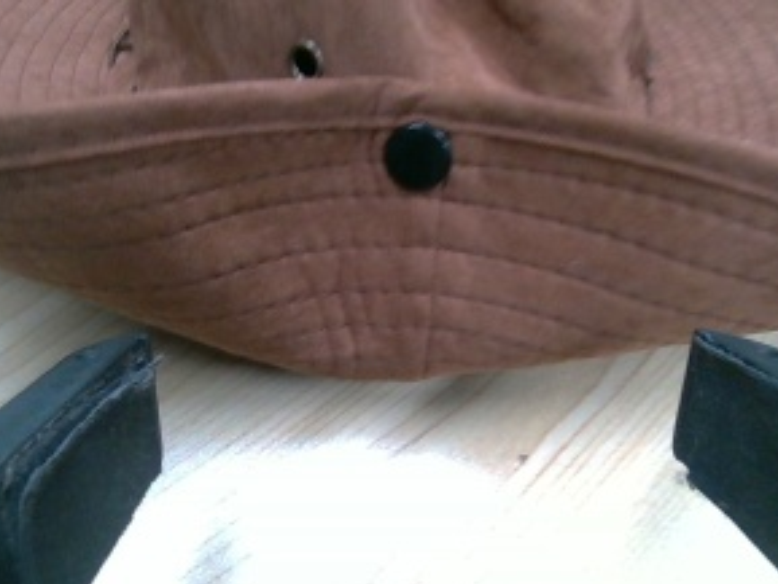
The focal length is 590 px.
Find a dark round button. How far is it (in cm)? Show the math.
Location: (421, 152)
Opposite edges: (386, 156), (450, 156)
Size in the image = 450 - 386 = 64 px
True size ≈ 1.0 cm
Depth = focal length × true size / size in the image = 590 × 1.0 / 64 = 9.2 cm
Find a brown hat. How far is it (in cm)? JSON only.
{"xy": [405, 189], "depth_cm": 10.5}
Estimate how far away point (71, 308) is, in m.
0.165
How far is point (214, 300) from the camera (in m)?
0.121
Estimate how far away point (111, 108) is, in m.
0.080
